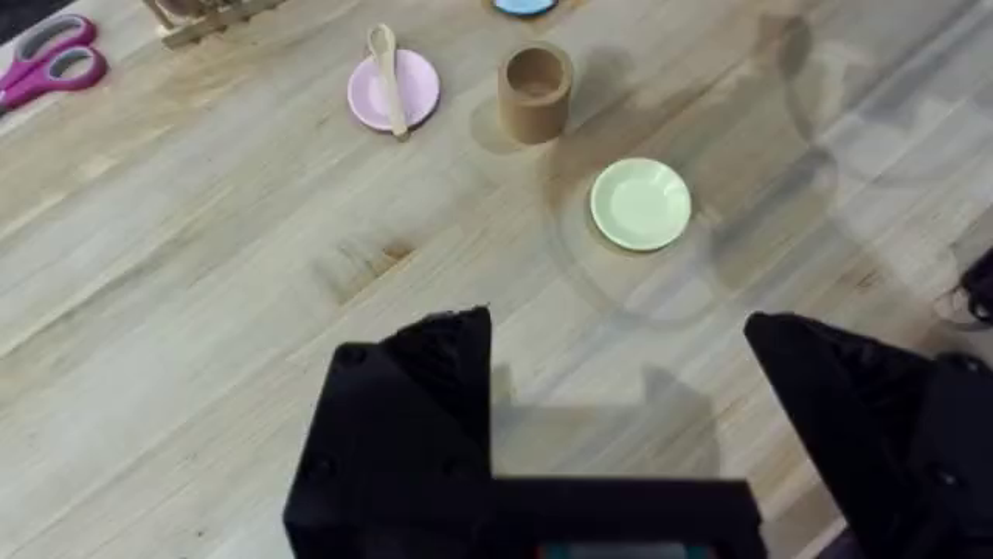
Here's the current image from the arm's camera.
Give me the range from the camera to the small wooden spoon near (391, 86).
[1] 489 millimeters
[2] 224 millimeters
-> 1
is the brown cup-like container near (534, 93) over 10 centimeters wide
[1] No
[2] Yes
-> 1
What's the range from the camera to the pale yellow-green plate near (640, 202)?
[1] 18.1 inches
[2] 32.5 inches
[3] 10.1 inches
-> 1
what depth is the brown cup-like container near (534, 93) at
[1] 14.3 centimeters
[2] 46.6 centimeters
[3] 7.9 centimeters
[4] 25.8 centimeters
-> 2
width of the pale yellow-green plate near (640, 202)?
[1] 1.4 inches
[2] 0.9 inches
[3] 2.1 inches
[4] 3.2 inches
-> 4
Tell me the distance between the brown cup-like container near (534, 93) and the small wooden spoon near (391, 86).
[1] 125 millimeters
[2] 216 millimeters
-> 1
